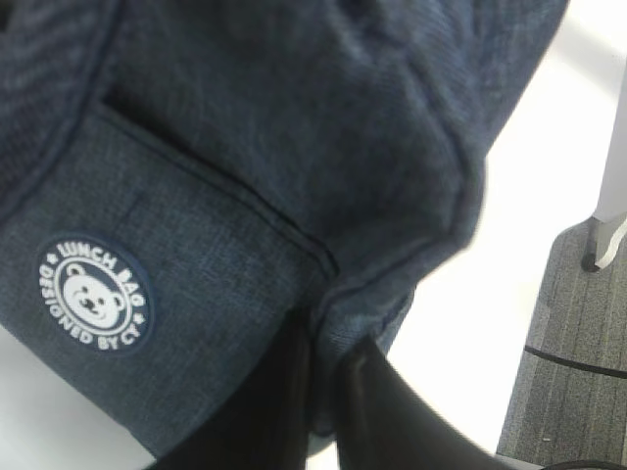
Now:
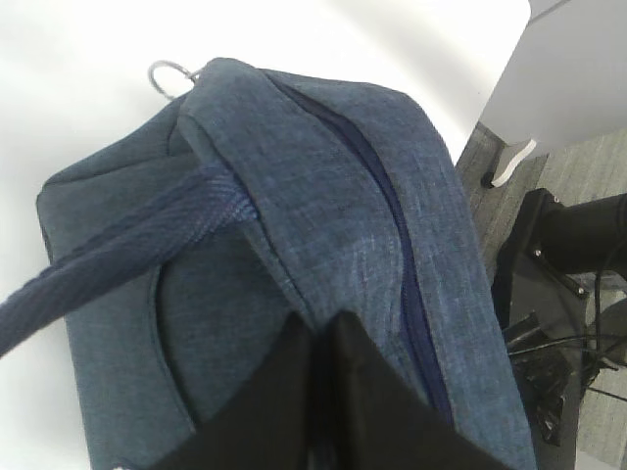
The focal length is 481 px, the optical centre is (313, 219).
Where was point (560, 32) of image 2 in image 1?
out of view
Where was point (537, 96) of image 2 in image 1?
out of view
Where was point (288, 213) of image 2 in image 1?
out of view
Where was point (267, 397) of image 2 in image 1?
on the gripper
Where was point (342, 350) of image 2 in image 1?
on the gripper
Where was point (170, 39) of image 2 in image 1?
out of view
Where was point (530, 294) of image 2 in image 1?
out of view
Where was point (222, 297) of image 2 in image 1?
out of view
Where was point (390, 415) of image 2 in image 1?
on the gripper
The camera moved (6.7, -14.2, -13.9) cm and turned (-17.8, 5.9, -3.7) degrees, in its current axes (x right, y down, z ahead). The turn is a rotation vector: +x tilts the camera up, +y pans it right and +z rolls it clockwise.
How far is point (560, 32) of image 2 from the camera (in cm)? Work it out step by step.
In image 1: out of view, so can't triangulate
Depth by eye ≈ 120.0 cm
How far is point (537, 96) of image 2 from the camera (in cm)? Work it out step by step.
In image 1: out of view, so can't triangulate
Depth by eye ≈ 143.1 cm
